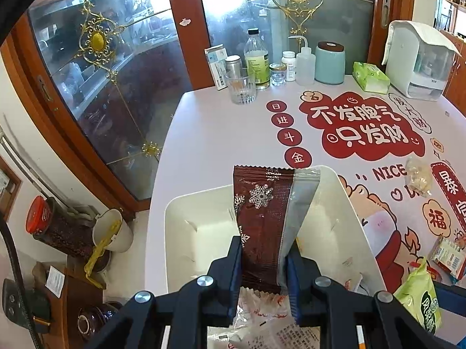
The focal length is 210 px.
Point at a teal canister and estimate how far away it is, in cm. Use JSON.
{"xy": [329, 53], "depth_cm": 50.7}
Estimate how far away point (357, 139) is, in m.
0.43
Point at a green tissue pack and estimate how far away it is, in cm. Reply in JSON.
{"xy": [368, 76], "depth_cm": 53.0}
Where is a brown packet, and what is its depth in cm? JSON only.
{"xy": [271, 198], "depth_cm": 10.9}
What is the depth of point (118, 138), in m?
0.77
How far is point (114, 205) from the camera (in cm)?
103.3
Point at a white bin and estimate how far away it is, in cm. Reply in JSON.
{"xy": [200, 226], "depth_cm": 33.0}
